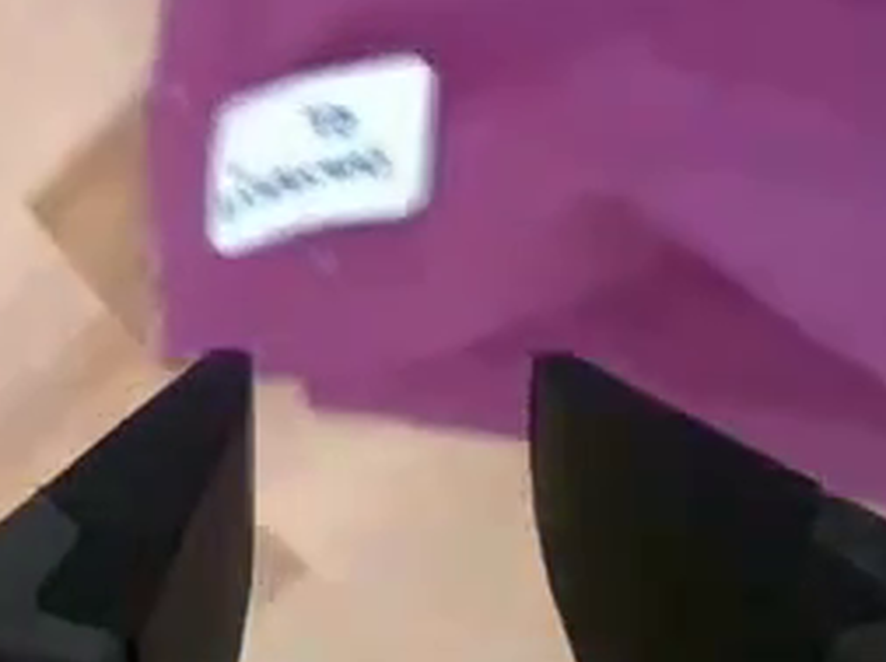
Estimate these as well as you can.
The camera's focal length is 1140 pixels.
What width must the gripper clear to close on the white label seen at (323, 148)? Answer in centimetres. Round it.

3 centimetres

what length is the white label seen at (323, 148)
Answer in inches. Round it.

2 inches

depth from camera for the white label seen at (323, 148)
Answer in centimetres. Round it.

24 centimetres

